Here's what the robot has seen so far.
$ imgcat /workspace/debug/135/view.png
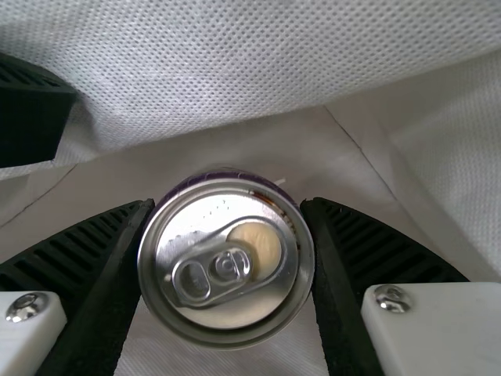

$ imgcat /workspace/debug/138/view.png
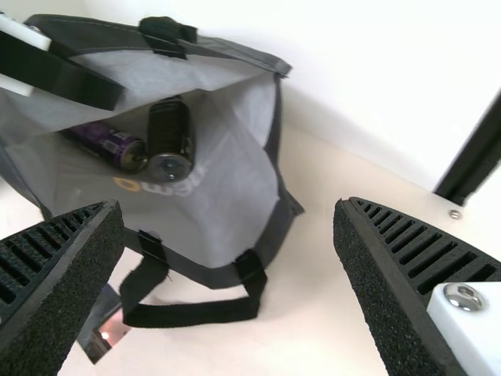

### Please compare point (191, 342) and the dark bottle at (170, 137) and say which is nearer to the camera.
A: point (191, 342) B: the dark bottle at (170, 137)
A

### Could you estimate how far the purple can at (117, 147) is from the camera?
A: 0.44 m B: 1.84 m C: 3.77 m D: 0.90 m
A

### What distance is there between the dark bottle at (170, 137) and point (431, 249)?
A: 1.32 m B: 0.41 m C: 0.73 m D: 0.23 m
B

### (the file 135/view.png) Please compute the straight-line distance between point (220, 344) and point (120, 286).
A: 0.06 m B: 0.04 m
B

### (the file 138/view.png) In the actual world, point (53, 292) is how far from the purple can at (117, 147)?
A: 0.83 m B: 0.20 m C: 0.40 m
C

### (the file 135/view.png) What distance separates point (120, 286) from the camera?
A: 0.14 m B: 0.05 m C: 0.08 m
C

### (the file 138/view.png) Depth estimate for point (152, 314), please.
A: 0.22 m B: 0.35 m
B

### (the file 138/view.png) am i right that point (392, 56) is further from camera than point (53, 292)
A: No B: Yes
B

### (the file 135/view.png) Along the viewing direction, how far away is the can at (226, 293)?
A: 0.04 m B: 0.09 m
B

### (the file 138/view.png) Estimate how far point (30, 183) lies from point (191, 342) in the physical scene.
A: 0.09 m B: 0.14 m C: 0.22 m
C

